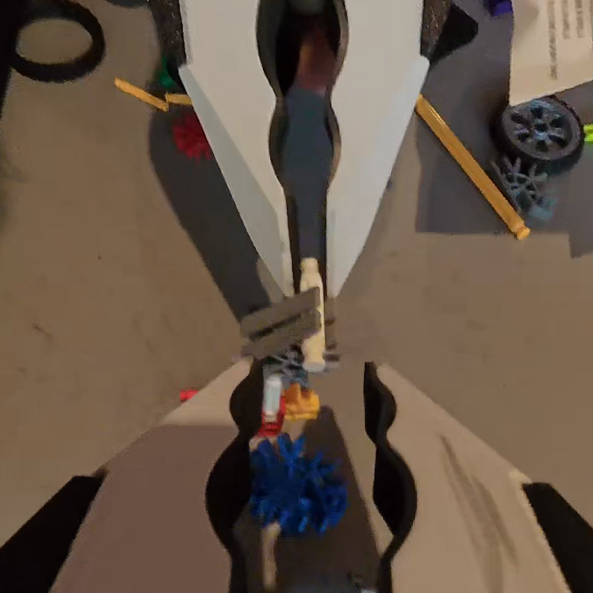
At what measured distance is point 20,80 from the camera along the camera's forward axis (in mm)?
289

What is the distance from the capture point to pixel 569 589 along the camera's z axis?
6.8 cm

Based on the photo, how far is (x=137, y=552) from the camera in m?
0.075

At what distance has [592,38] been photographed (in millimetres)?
179

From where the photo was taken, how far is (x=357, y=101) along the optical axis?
0.526 feet

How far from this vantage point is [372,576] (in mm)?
184

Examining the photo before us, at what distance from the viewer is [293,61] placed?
217 mm

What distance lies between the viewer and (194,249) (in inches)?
9.84

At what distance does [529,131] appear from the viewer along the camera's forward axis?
29.2 cm
